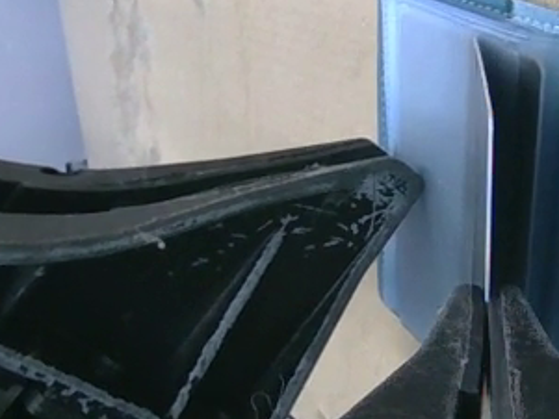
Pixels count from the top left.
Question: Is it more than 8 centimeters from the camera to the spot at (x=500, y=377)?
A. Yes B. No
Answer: A. Yes

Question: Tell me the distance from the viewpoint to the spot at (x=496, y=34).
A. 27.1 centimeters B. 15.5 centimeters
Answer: B. 15.5 centimeters

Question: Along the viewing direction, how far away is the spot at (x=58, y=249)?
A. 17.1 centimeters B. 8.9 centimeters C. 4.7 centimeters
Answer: A. 17.1 centimeters

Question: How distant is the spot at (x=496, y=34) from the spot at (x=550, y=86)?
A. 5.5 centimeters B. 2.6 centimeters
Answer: B. 2.6 centimeters

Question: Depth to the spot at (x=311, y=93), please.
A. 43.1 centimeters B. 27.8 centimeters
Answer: B. 27.8 centimeters

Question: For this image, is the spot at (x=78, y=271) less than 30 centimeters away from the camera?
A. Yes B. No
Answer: A. Yes

